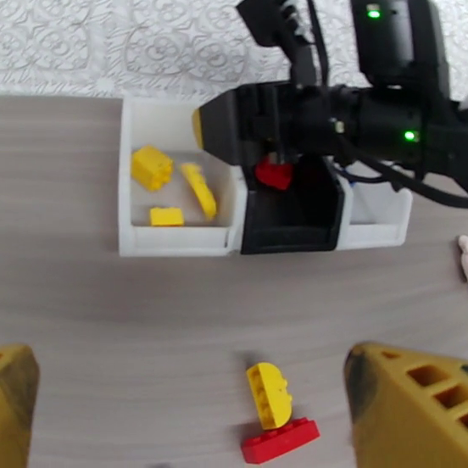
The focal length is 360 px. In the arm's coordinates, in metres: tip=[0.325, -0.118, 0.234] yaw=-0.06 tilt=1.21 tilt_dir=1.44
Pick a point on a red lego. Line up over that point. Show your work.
Red lego: at (277, 442)
Where the gripper would land: (134, 424)
Error right in the picture ≈ 0.117 m
Error up in the picture ≈ -0.022 m
Picture right, in the arm's axes = (cos(yaw), sin(yaw)) = (cos(-0.06), sin(-0.06)) = (0.998, -0.060)
Picture up, in the arm's axes = (-sin(yaw), cos(yaw)) = (0.060, 0.998)
Move = error right × picture right + error up × picture up = 0.117 × (0.998, -0.060) + (-0.022) × (0.060, 0.998) = (0.115, -0.029) m
Target = tip + move = (0.325, -0.118) + (0.115, -0.029) = (0.440, -0.147) m
Length of the move = √(0.115² + (-0.029)²) = 0.119 m
Lined up before the move (within 0.02 m)? 0.119 ≥ 0.02, so no
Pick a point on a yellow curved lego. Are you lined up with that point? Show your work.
Yellow curved lego: at (272, 397)
Where the gripper would land: (134, 424)
Error right in the picture ≈ 0.114 m
Error up in the picture ≈ 0.022 m
Picture right, in the arm's axes = (cos(yaw), sin(yaw)) = (cos(-0.06), sin(-0.06)) = (0.998, -0.060)
Picture up, in the arm's axes = (-sin(yaw), cos(yaw)) = (0.060, 0.998)
Move = error right × picture right + error up × picture up = 0.114 × (0.998, -0.060) + 0.022 × (0.060, 0.998) = (0.115, 0.015) m
Target = tip + move = (0.325, -0.118) + (0.115, 0.015) = (0.440, -0.103) m
Length of the move = √(0.115² + 0.015²) = 0.116 m
Lined up (within 0.02 m)? 0.116 ≥ 0.02, so no
